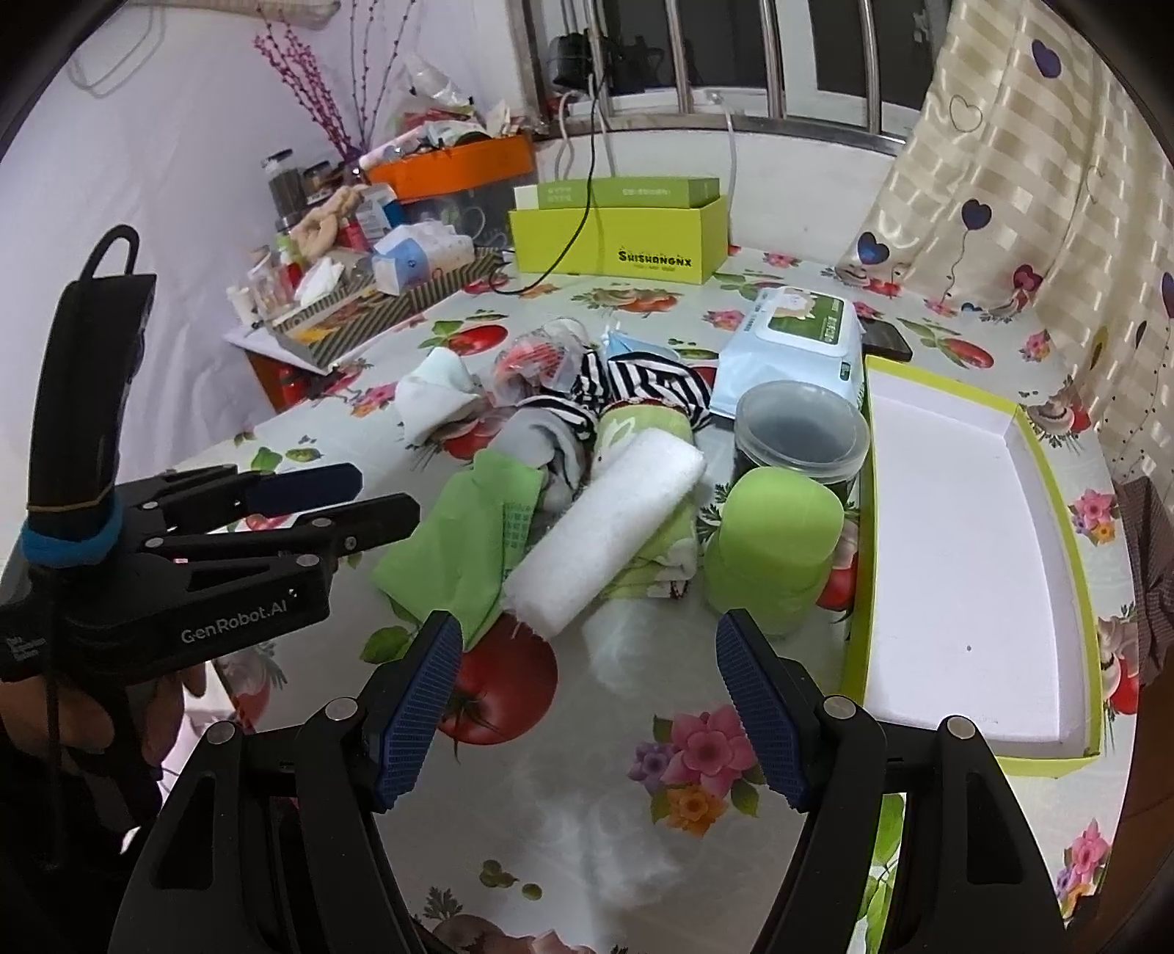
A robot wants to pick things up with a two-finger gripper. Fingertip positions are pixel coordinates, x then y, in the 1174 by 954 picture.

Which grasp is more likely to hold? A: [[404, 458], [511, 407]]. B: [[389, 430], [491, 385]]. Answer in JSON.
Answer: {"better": "B", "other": "slips"}

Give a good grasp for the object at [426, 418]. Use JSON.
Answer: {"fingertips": [[383, 418], [490, 380]]}

